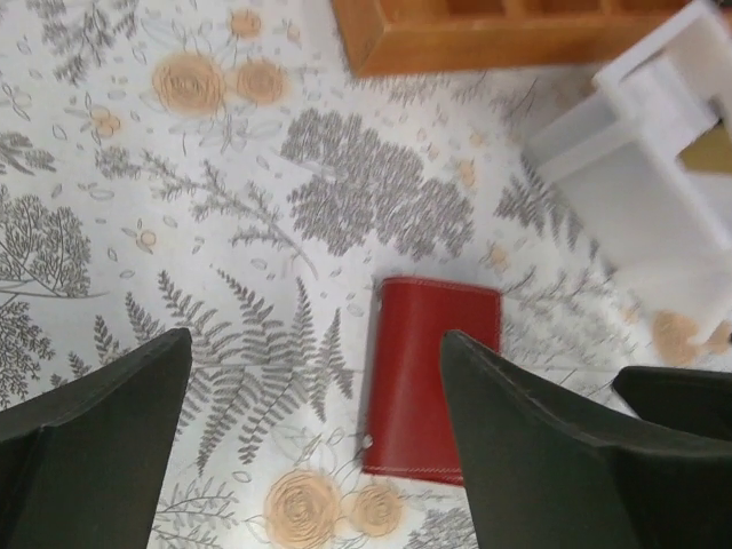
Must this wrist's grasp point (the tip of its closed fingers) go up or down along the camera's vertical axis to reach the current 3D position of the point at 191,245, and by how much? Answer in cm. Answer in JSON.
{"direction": "up", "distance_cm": 3.6}

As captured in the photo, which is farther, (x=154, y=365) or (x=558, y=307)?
(x=558, y=307)

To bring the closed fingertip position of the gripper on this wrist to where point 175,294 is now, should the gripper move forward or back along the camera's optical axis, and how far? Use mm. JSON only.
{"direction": "forward", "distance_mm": 95}

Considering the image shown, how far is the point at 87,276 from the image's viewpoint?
0.751 ft

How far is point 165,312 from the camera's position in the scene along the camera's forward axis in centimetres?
23.9

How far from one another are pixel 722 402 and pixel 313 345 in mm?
173

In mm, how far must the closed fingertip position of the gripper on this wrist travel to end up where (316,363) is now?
119

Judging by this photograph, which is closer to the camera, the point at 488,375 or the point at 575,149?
the point at 488,375

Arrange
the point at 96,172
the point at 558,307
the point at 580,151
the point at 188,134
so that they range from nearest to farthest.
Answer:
the point at 96,172
the point at 188,134
the point at 580,151
the point at 558,307

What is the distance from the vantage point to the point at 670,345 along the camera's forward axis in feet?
1.187

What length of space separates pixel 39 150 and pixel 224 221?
0.098 metres

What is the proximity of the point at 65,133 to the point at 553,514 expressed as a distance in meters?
0.267

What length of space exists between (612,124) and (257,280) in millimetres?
215

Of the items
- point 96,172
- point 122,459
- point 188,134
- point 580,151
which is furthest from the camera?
point 580,151

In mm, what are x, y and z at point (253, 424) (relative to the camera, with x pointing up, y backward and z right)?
(-76, -244, -57)

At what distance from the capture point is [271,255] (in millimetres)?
267

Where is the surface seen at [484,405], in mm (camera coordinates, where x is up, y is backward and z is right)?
(-30, -115, 27)

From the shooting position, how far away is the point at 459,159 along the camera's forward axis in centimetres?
32.8

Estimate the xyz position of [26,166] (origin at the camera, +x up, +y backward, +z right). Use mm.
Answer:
(54, -229, -168)

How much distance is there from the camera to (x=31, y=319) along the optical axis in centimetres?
21.6

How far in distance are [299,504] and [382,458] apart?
48mm

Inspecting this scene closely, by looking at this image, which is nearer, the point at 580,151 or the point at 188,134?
the point at 188,134

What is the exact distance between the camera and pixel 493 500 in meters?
0.109

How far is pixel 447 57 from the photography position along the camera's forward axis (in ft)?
1.055

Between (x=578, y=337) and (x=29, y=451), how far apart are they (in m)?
0.326

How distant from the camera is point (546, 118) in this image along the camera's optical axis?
36.5 cm

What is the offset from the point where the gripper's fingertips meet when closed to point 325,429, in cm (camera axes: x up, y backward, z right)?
(-6.2, -10.9, -0.7)
